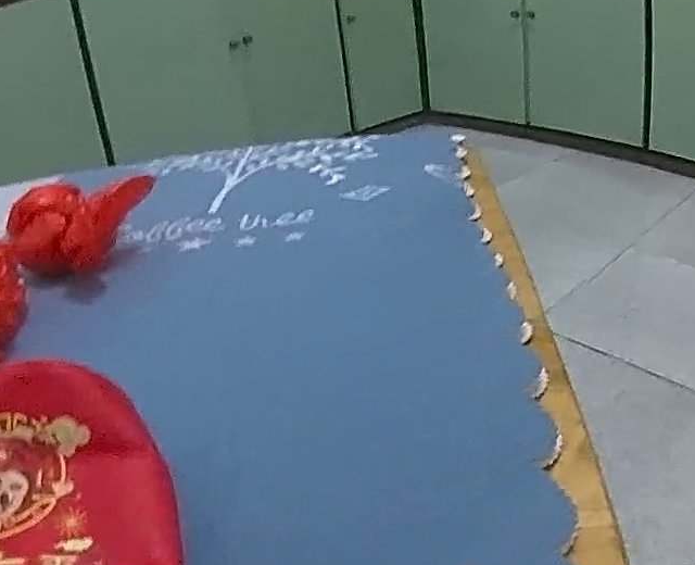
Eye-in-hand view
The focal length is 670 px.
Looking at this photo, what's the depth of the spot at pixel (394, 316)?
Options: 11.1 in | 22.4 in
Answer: 11.1 in
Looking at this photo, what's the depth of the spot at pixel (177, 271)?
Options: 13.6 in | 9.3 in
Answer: 13.6 in
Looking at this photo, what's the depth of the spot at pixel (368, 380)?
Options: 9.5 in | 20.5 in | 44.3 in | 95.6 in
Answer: 9.5 in
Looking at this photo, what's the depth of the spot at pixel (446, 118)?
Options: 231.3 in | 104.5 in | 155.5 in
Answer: 104.5 in
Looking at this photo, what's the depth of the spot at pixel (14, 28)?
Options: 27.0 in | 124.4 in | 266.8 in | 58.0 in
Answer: 58.0 in
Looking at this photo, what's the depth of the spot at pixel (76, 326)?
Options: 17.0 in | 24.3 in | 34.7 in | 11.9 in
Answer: 11.9 in
